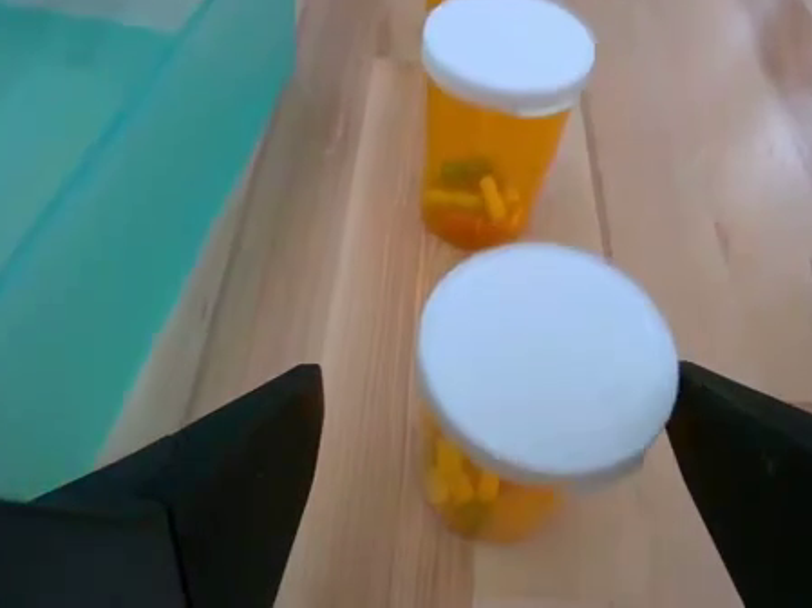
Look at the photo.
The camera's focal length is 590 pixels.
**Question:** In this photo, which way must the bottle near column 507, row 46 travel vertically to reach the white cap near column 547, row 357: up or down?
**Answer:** down

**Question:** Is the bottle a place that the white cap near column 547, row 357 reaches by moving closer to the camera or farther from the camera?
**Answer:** farther

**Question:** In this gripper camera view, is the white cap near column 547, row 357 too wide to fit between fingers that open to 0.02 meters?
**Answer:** Yes.

